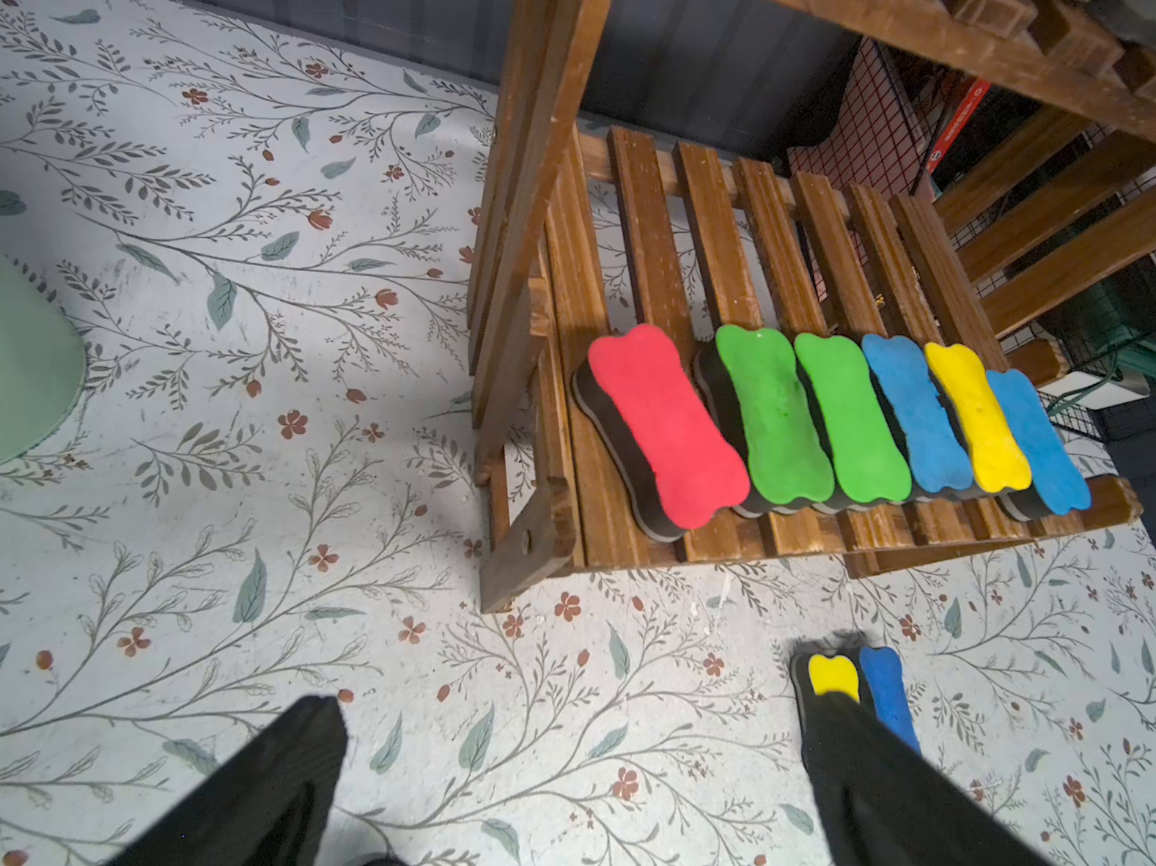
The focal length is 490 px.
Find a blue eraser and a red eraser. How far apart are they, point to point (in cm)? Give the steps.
Blue eraser: at (941, 465), depth ≈ 20.3 cm
Red eraser: at (696, 465), depth ≈ 16.2 cm
Gap across the image ≈ 11.2 cm
Depth gap = 20.3 - 16.2 = 4.1 cm
Straight-line distance = √(gap across the image² + depth gap²) = √(11.2² + 4.1²) = 11.9 cm
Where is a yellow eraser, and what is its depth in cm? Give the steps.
Position in the image: (1000, 462)
Opposite edges: (950, 346), (1008, 488)
Span in pixels = √((1008 - 950)² + (488 - 346)²) = 153 px
True span ≈ 6.6 cm
Distance = focal length · true span / span in pixels = 490 · 6.6 / 153 = 21.1 cm
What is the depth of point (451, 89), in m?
0.442
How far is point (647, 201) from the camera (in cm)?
23.8
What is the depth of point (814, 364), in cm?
20.1
